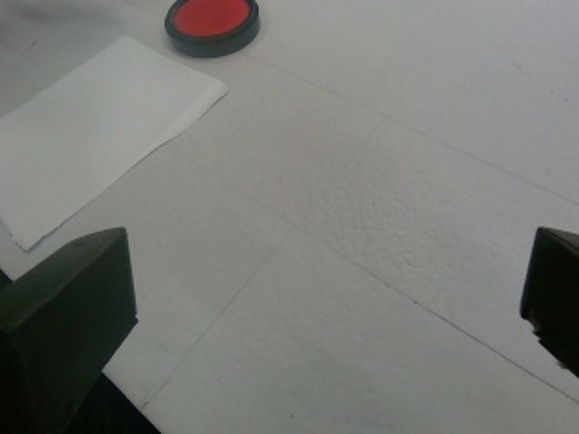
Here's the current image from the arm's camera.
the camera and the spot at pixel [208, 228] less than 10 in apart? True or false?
True.
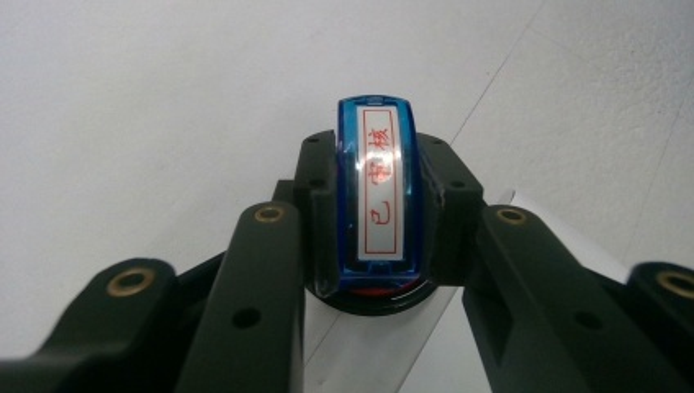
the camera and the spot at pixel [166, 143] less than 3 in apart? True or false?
False.
